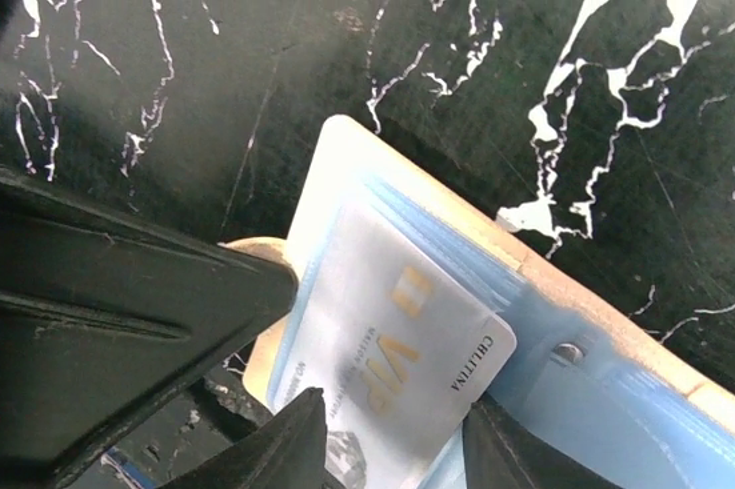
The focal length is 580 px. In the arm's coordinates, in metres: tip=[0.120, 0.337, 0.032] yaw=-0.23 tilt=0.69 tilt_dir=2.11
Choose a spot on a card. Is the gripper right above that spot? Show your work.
Card: pixel (406, 332)
Spot straight below the gripper: (397, 393)
Offset right in the image: about 0.002 m
Offset up in the image: about 0.018 m
Image right, in the arm's axes = (cos(yaw), sin(yaw)) = (cos(-0.23), sin(-0.23)) = (0.974, -0.228)
Image up, in the arm's axes = (-sin(yaw), cos(yaw)) = (0.228, 0.974)
Move = offset right * image right + offset up * image up = 0.002 * (0.974, -0.228) + 0.018 * (0.228, 0.974) = (0.006, 0.017) m
Target = tip + move = (0.120, 0.337) + (0.006, 0.017) = (0.126, 0.354) m
Length of the move = sqrt(0.006^2 + 0.017^2) = 0.018 m
Lined up (within 0.02 m)? 0.018 < 0.02, so yes
